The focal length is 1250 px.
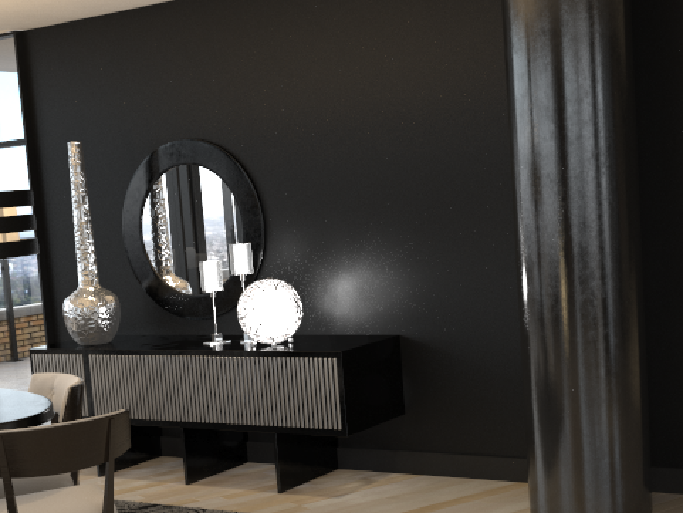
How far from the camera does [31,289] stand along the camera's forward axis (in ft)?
27.0

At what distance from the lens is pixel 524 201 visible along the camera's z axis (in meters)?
5.64

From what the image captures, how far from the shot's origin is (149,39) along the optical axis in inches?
296

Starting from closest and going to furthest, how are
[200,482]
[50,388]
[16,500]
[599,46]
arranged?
[16,500]
[599,46]
[50,388]
[200,482]

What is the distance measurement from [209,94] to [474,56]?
1.69 m

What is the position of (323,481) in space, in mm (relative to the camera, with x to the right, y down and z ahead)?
(-101, 1225, 6784)

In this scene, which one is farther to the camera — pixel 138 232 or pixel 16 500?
pixel 138 232

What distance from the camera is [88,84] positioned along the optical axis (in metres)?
7.80

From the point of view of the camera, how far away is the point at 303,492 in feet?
21.5

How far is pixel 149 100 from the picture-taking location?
24.8 feet

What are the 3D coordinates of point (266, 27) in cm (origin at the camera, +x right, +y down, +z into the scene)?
(-42, -126, 707)

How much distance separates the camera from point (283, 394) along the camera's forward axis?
649 cm

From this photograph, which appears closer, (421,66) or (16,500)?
(16,500)

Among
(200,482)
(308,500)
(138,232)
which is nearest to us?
(308,500)

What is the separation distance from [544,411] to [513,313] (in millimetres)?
882

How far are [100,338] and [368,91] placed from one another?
217 cm

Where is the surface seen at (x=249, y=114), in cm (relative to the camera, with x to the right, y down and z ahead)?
(-53, -80, 718)

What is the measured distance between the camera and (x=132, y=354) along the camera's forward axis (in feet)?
23.1

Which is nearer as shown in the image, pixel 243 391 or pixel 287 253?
pixel 243 391

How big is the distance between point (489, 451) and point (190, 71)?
279 cm

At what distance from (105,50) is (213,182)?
1139 millimetres

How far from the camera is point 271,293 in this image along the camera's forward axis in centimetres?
658

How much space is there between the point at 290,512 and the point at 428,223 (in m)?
1.67
